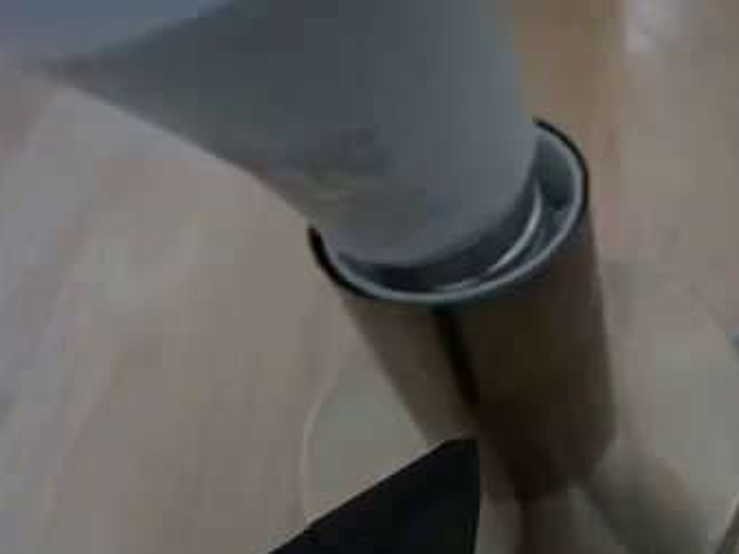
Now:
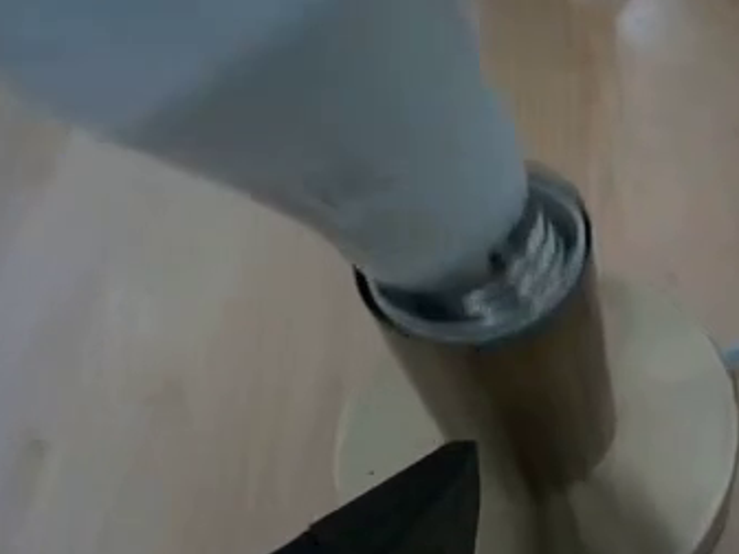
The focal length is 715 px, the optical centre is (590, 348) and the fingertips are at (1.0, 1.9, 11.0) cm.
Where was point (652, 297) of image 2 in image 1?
[656, 277]
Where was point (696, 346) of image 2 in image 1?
[704, 329]
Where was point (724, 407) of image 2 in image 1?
out of view
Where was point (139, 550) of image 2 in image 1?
[95, 531]
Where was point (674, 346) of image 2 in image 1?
[681, 330]
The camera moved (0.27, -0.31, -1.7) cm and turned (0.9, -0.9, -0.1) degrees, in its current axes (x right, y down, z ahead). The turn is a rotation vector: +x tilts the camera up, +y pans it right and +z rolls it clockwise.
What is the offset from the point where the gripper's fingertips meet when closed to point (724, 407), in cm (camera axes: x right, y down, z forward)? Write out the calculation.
Same point in image 1: out of view, so can't triangulate
Estimated depth ~ 17.3 cm
Right of the camera = (x - centre x) * depth / focal length = (724 - 590) * 17.3 / 715 = 3.2 cm
Down from the camera = (y - centre y) * depth / focal length = (407 - 348) * 17.3 / 715 = 1.4 cm
Offset = (right, down, depth) - fingertips = (3.2, 1.4, 17.3) - (1.0, 1.9, 11.0) = (2.2, -0.5, 6.3) cm
Between the fingers? no
